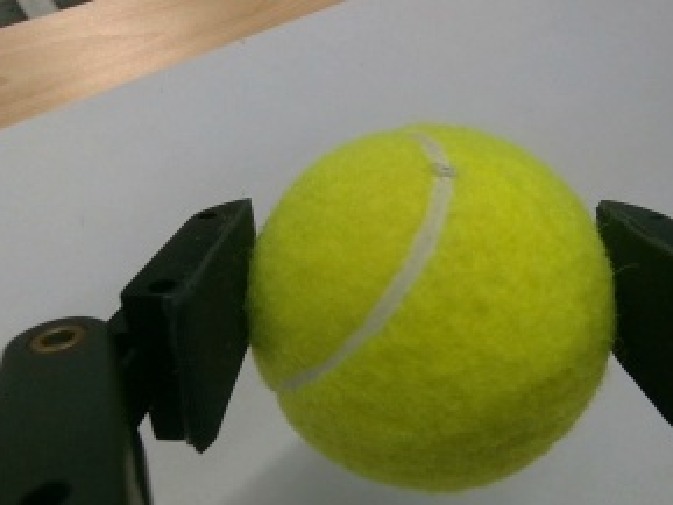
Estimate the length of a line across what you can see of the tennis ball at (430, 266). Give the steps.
Actual size ≈ 5.4 cm
Opposite edges: (430, 126), (430, 489)
Size in the image = 489 − 126 = 363 px
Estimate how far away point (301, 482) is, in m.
0.170
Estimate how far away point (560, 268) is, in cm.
6.8
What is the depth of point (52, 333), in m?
0.073
